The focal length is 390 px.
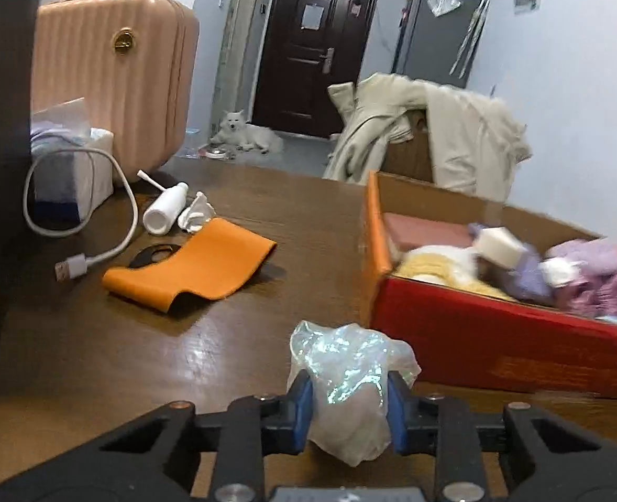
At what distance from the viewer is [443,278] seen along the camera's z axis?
239mm

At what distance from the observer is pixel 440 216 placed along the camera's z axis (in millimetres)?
404

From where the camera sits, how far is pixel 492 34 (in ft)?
7.101

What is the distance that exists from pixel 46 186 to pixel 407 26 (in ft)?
9.361

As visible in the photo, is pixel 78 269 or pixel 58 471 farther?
pixel 78 269

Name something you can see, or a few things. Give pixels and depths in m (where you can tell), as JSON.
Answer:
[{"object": "wooden table", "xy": [196, 343], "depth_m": 0.233}, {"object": "orange cloth", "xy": [196, 267], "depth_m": 0.293}, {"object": "crumpled clear plastic bag", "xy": [353, 375]}]

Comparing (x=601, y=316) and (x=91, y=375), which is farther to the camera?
(x=601, y=316)

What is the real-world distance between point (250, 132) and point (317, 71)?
125.0cm

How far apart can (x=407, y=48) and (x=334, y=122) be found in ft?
6.475

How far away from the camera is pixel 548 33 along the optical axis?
1.418m

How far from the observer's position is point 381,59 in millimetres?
4126

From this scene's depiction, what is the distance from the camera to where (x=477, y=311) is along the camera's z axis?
0.654ft

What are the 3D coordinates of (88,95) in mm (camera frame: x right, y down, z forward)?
(-250, -177, 365)

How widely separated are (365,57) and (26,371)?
467.0 centimetres

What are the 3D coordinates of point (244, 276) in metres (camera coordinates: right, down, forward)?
(-0.048, 0.019, 0.294)

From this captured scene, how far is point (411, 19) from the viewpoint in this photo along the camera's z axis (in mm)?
2454

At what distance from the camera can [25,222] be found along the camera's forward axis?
0.291 metres

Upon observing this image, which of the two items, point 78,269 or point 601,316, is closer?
point 78,269
